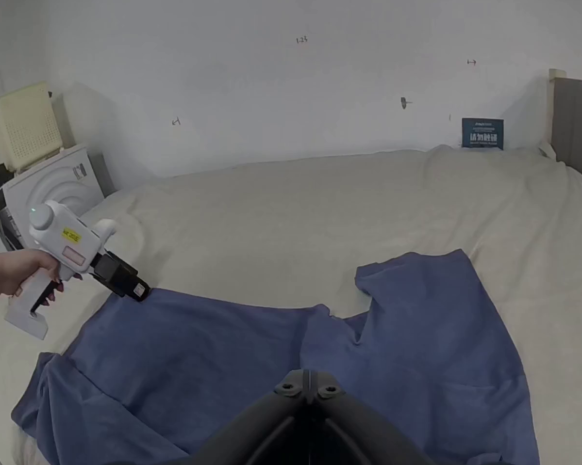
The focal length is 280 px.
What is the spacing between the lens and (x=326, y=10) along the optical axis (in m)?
0.793

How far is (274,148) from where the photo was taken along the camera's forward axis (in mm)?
1126

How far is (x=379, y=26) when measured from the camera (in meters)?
0.776

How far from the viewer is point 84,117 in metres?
1.305

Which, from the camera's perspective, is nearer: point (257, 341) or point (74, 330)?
point (257, 341)

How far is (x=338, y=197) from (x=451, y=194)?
0.835 feet

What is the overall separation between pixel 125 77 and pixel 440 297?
5.203 ft

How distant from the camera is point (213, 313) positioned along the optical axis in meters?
0.366

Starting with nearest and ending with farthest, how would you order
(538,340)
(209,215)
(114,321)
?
(538,340), (114,321), (209,215)

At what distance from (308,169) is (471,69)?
2.363ft

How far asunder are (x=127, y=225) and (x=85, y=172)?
0.870 m

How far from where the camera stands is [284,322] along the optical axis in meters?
0.328

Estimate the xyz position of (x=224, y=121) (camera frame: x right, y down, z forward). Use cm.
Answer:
(-29.1, -48.2, 112.4)

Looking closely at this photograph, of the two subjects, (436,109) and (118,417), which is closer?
(118,417)

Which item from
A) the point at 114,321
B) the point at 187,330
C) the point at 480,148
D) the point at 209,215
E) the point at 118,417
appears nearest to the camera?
the point at 118,417

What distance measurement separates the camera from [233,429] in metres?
0.064

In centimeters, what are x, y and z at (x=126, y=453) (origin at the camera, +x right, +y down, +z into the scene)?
(-18.3, 23.1, 19.7)

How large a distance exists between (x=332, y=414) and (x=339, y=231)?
0.427m

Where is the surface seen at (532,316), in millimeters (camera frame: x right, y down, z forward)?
(280, 93, 228)

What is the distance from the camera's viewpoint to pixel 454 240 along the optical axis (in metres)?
0.388

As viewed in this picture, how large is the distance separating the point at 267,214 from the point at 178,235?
0.700 feet

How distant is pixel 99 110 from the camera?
1.259m

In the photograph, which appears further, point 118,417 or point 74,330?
point 74,330
